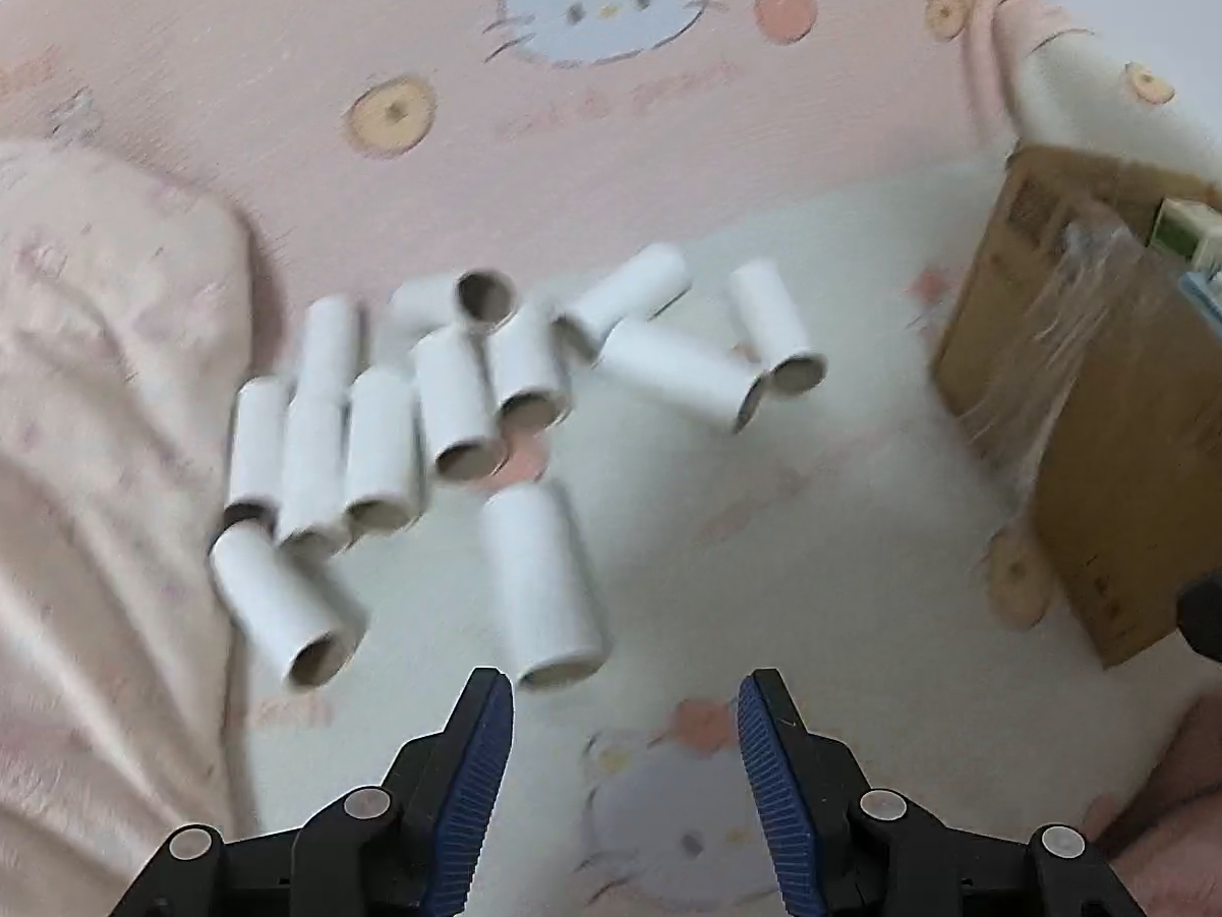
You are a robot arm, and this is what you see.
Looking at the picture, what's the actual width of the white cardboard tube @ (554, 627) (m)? Something like 0.055m.
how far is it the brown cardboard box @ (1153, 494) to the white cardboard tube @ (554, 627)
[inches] It comes to 12.9in.
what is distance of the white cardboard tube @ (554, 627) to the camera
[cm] Somewhere near 32.1cm.
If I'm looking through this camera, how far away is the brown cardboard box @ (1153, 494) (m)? Roughly 0.244m from the viewpoint.
